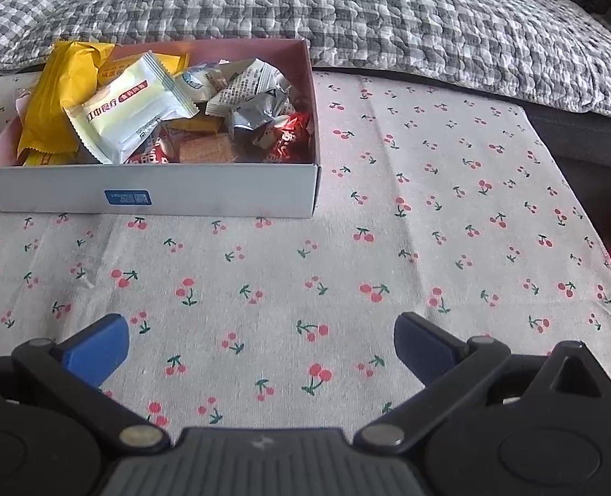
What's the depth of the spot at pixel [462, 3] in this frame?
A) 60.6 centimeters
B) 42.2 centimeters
B) 42.2 centimeters
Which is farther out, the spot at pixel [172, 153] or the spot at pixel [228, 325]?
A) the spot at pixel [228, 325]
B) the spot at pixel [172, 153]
B) the spot at pixel [172, 153]
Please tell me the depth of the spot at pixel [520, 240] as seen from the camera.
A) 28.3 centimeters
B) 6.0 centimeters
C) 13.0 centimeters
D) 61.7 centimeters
A) 28.3 centimeters
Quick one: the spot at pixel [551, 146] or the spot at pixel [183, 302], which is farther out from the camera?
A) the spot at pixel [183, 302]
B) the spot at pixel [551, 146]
B) the spot at pixel [551, 146]
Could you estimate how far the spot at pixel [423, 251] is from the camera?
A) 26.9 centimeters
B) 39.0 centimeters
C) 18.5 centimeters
A) 26.9 centimeters
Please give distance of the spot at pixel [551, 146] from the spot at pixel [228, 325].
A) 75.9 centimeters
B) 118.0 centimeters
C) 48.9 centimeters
C) 48.9 centimeters
